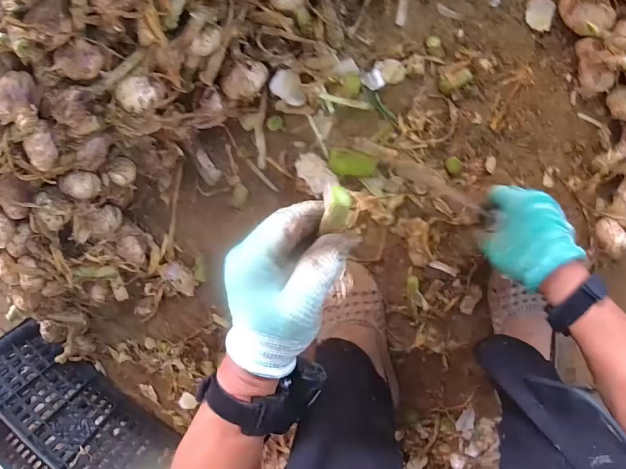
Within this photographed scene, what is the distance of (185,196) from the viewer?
0.50 metres

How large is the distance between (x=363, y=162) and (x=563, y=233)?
224mm

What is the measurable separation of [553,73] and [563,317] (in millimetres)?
276

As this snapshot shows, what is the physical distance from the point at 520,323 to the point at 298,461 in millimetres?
293

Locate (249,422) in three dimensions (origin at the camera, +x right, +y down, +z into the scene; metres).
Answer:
(-0.048, 0.131, 0.255)

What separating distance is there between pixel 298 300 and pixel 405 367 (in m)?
0.31

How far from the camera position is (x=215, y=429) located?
253 mm

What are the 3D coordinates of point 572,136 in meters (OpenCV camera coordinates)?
(0.296, -0.113, 0.378)

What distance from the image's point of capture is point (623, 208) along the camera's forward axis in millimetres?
354

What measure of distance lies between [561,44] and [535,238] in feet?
0.81

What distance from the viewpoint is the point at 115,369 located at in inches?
24.50

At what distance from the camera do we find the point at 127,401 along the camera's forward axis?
64.6cm

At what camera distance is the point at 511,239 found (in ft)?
0.98

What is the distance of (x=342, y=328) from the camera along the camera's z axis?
0.44 metres

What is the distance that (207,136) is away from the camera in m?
0.46

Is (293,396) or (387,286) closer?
(293,396)

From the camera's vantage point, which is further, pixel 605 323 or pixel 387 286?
pixel 387 286

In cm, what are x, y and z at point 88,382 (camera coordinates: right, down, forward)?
(-42.4, 27.4, 61.8)

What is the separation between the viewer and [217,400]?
260mm

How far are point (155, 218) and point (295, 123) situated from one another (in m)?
0.23
